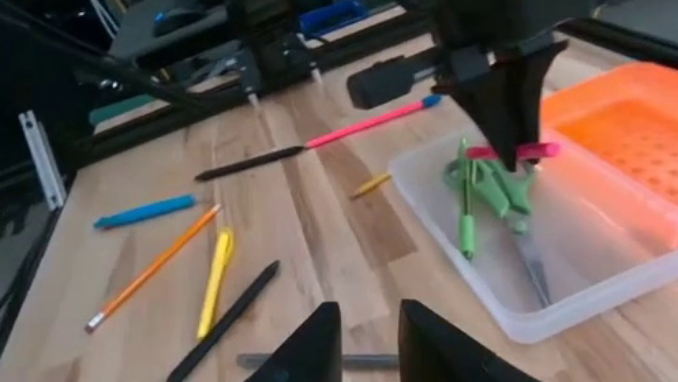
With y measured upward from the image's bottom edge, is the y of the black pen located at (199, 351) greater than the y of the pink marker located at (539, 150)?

No

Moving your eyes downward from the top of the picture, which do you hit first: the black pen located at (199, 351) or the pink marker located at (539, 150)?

The pink marker

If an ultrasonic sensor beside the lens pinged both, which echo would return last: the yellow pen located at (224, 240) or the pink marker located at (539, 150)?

The yellow pen

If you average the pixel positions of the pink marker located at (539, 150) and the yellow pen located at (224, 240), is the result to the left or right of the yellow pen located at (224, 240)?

Right

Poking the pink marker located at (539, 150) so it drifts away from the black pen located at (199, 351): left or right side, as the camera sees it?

Left

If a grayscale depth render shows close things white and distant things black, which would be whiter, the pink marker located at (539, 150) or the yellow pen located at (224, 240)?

The pink marker

